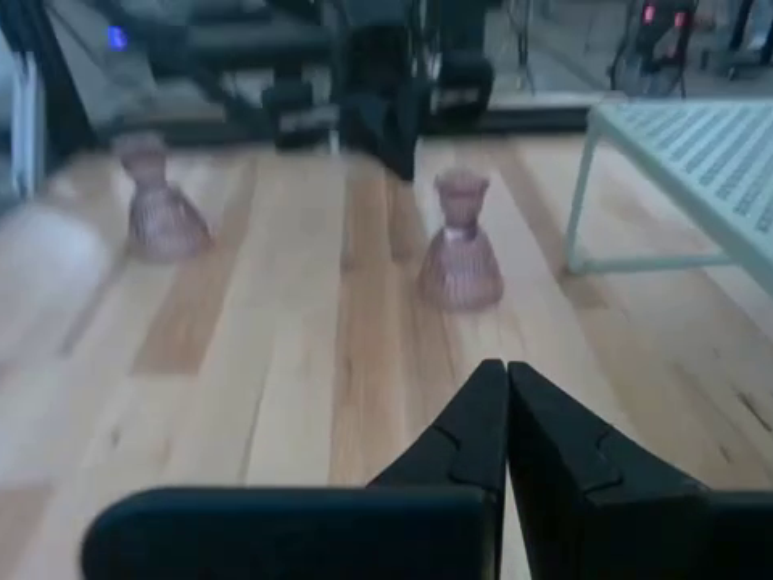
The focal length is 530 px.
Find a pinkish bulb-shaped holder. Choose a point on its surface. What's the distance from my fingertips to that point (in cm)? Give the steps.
Where the fingertips would meet: pixel (509, 383), depth ≈ 10.9 cm
Pinkish bulb-shaped holder: pixel (461, 276), depth ≈ 38.9 cm
Forward = object depth - fingertip depth = 38.9 - 10.9 = 28.0 cm
Right of the fingertips ≈ -0.9 cm
Down from the fingertips ≈ -3.1 cm
Distance = √(forward² + right² + down²) = √(28.0² + (-0.9)² + (-3.1)²) = 28.2 cm
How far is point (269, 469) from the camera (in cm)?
28.0
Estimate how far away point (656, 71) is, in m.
3.381
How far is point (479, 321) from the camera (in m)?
0.385
